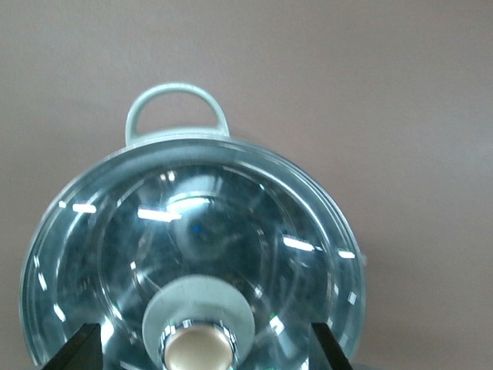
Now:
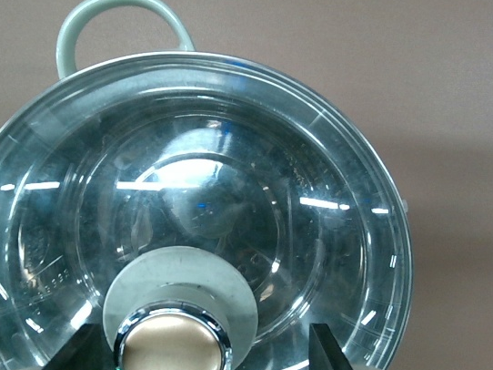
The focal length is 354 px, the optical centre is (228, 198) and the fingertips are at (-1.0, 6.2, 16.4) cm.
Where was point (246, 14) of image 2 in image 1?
[259, 87]
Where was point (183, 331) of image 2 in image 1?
[208, 338]
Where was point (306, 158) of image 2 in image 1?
[292, 209]
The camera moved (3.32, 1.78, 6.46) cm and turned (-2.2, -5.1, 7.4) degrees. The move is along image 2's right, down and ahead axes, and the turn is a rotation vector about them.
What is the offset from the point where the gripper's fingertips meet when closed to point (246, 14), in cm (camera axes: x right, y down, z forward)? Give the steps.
In image 1: (259, 87)
Lens distortion: small
Without the rotation = (259, 87) rotated by (2.2, 5.1, -7.4) degrees = (276, 65)
Parallax in y = 65 - 14 = 51 px
Pixels from centre = 65 - 198 = -133 px
Depth = (focal length * move down - pixels from centre * move ahead) / parallax = (354 * 1.78 - (-133) * 6.46) / 51 = (630.12 - (-859.18)) / 51 = 1489.3 / 51 = 29.2 cm
Right of the camera = (x - centre x) * depth / focal length = (246 - 228) * 29.2 / 354 = 1.5 cm
Down from the camera = (y - centre y) * depth / focal length = (14 - 198) * 29.2 / 354 = -15.2 cm
Offset = (right, down, depth) - fingertips = (1.5, -15.2, 29.2) - (-1.0, 6.2, 16.4) = (2.5, -21.4, 12.8) cm
Between the fingers? no
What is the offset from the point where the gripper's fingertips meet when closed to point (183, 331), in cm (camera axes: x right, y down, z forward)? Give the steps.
In image 1: (208, 338)
Lens distortion: small
Without the rotation = (208, 338) rotated by (2.2, 5.1, -7.4) degrees = (257, 322)
Parallax in x = 257 - 183 = 74 px
Pixels from centre = 257 - 228 = 29 px
Depth = (focal length * move right - pixels from centre * move ahead) / parallax = (354 * 3.32 - 29 * 6.46) / 74 = (1175.28 - 187.34) / 74 = 987.94 / 74 = 13.4 cm
Right of the camera = (x - centre x) * depth / focal length = (183 - 228) * 13.4 / 354 = -1.7 cm
Down from the camera = (y - centre y) * depth / focal length = (331 - 198) * 13.4 / 354 = 5.0 cm
Offset = (right, down, depth) - fingertips = (-1.7, 5.0, 13.4) - (-1.0, 6.2, 16.4) = (-0.7, -1.2, -3.0) cm
Between the fingers? maybe
